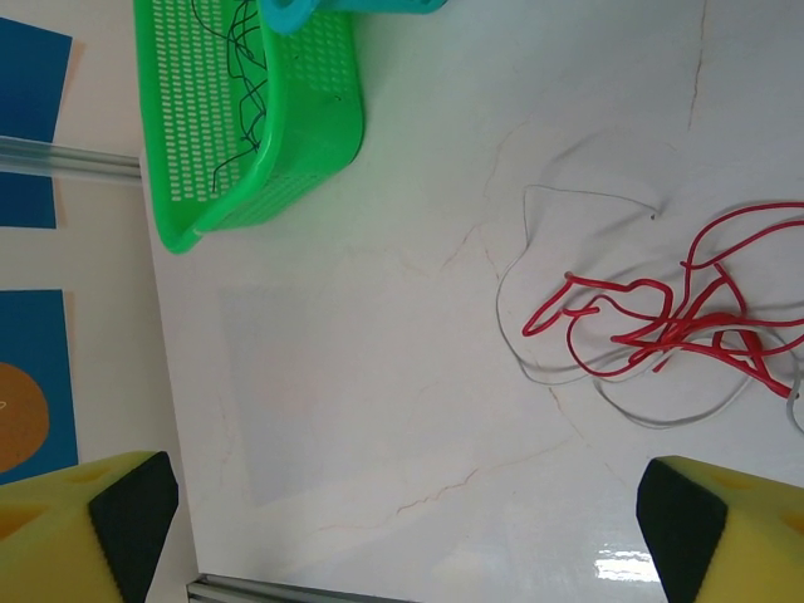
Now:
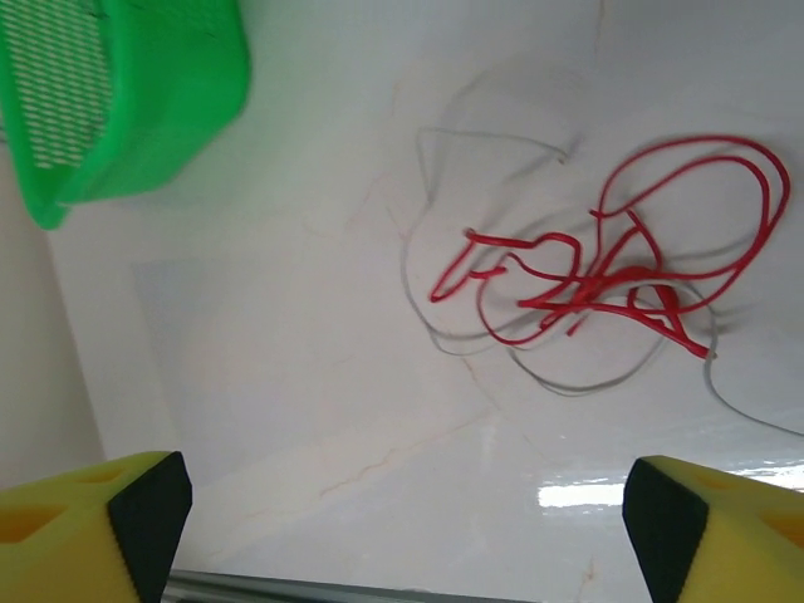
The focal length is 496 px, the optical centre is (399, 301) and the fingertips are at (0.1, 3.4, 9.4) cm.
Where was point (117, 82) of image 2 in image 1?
[267, 134]
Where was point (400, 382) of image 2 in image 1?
[486, 408]
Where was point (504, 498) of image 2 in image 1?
[583, 524]
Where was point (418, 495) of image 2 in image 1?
[497, 517]
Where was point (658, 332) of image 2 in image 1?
[743, 371]
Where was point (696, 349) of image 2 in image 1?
[779, 389]
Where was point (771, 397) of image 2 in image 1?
out of view
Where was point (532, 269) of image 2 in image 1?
[626, 310]
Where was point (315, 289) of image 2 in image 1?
[409, 319]
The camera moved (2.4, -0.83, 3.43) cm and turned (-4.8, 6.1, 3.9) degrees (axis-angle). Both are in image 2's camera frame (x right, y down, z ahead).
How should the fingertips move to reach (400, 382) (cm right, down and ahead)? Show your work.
Same point in image 1: (486, 408)
Lens distortion: small
Without the rotation = (486, 408) rotated by (4.8, -6.1, -3.9) degrees = (437, 360)
Disparity in x = 437 - 400 = 37 px
Pixels from centre = 437 - 399 = 38 px
Depth = (focal length * move right - pixels from centre * move ahead) / disparity = (496 * 2.4 - 38 * 3.43) / 37 = (1190.4 - 130.34) / 37 = 1060.06 / 37 = 28.7 cm
Right of the camera = (x - centre x) * depth / focal length = (400 - 399) * 28.7 / 496 = 0.1 cm
Down from the camera = (y - centre y) * depth / focal length = (382 - 301) * 28.7 / 496 = 4.7 cm
Offset = (right, down, depth) - fingertips = (0.1, 4.7, 28.7) - (0.1, 3.4, 9.4) = (0.0, 1.3, 19.3) cm
Between the fingers? no
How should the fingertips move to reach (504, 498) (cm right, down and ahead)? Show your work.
Same point in image 1: (583, 524)
Lens distortion: small
Without the rotation = (583, 524) rotated by (4.8, -6.1, -3.9) degrees = (533, 459)
Disparity in y = 459 - 498 = -39 px
Pixels from centre = 459 - 301 = 158 px
Depth = (focal length * move down - pixels from centre * move ahead) / disparity = (496 * (-0.83) - 158 * 3.43) / (-39) = (-411.68 - 541.94) / (-39) = -953.62 / (-39) = 24.5 cm
Right of the camera = (x - centre x) * depth / focal length = (504 - 399) * 24.5 / 496 = 5.2 cm
Down from the camera = (y - centre y) * depth / focal length = (498 - 301) * 24.5 / 496 = 9.7 cm
Offset = (right, down, depth) - fingertips = (5.2, 9.7, 24.5) - (0.1, 3.4, 9.4) = (5.1, 6.3, 15.1) cm
Between the fingers? no
